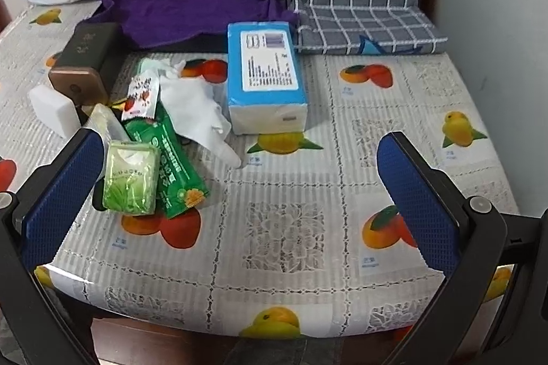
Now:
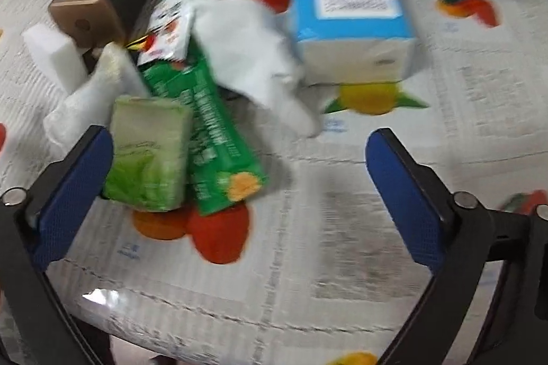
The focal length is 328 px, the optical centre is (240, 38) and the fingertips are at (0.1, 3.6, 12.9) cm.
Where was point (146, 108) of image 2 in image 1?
[130, 149]
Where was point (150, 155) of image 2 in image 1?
[133, 178]
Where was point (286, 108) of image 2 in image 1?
[221, 149]
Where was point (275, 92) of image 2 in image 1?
[213, 139]
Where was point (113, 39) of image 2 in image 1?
[99, 100]
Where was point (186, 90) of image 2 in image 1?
[155, 137]
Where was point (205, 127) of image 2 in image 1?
[168, 161]
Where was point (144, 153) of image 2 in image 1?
[130, 177]
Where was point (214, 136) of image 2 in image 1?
[175, 166]
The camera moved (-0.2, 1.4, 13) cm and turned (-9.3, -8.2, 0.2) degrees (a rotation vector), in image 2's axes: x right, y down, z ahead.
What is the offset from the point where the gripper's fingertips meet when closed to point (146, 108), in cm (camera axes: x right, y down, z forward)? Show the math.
Same point in image 1: (130, 149)
Lens distortion: too large to triangulate
Depth by eye ~ 21.6 cm
Right of the camera ~ -6.4 cm
Down from the camera ~ 4.8 cm
Offset = (right, down, depth) - fingertips = (-6.4, 4.8, 21.6) - (0.1, 3.6, 12.9) = (-6.5, 1.2, 8.7) cm
Would closing now pinch that exact spot? no
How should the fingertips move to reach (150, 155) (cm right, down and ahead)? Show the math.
Same point in image 1: (133, 178)
Lens distortion: too large to triangulate
Depth by eye ~ 20.2 cm
Right of the camera ~ -6.0 cm
Down from the camera ~ 7.7 cm
Offset = (right, down, depth) - fingertips = (-6.0, 7.7, 20.2) - (0.1, 3.6, 12.9) = (-6.1, 4.1, 7.3) cm
Would closing now pinch that exact spot? no
